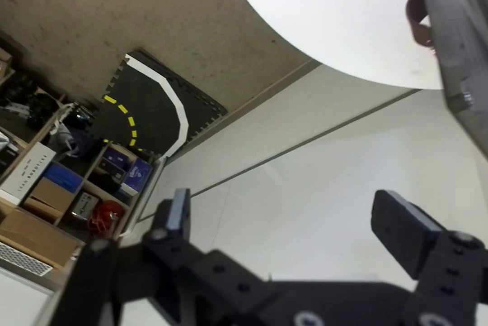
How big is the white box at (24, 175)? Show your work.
Real span ≈ 42.8 cm
Opposite edges: (6, 199), (47, 147)
Apparent span = sqrt((47 - 6)^2 + (199 - 147)^2) = 66 px
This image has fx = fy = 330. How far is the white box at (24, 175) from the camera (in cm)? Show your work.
Distance from the camera = focal length * real span / apparent span = 330 * 42.8 / 66 = 214.0 cm
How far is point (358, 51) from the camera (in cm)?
67.9
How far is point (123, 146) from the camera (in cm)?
258.6
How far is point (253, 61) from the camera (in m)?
1.716
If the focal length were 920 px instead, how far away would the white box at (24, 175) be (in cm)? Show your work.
Distance from the camera = focal length * real span / apparent span = 920 * 42.8 / 66 = 596.6 cm
